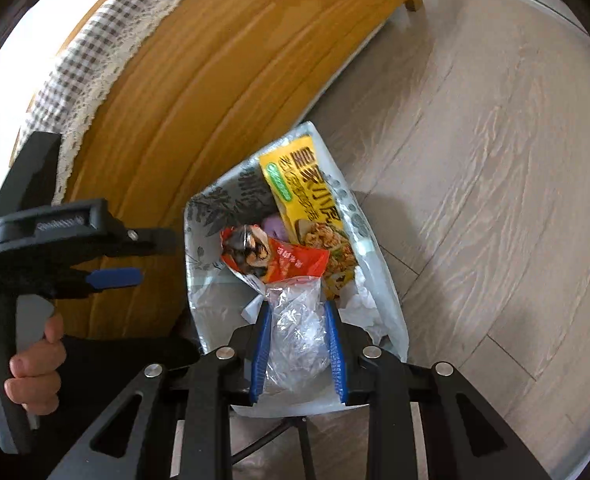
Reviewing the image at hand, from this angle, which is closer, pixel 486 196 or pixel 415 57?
pixel 486 196

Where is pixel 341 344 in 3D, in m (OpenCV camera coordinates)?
(0.017, 0.039, 0.084)

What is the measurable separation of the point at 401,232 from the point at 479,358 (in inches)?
8.77

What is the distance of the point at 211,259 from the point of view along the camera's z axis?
0.312 m

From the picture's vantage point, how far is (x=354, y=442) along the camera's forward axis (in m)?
0.297

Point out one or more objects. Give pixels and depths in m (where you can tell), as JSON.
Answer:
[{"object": "crumpled clear plastic bag", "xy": [296, 335]}, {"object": "red snack bag", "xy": [277, 256]}, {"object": "bin", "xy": [189, 237], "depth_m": 0.299}]

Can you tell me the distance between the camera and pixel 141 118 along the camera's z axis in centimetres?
21.8

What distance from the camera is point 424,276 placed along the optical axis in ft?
0.970

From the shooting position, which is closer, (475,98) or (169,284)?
(475,98)

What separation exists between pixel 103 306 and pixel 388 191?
0.514m

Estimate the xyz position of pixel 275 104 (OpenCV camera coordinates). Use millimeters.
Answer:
(-33, -228, 357)

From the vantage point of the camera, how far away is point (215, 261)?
31.6 cm

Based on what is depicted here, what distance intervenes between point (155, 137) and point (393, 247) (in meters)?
0.358

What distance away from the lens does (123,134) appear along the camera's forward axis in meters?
0.211

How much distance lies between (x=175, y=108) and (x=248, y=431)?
628 millimetres

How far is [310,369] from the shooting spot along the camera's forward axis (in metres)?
0.107

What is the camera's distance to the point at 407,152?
32.9 cm

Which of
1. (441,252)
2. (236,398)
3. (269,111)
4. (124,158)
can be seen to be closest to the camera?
(236,398)
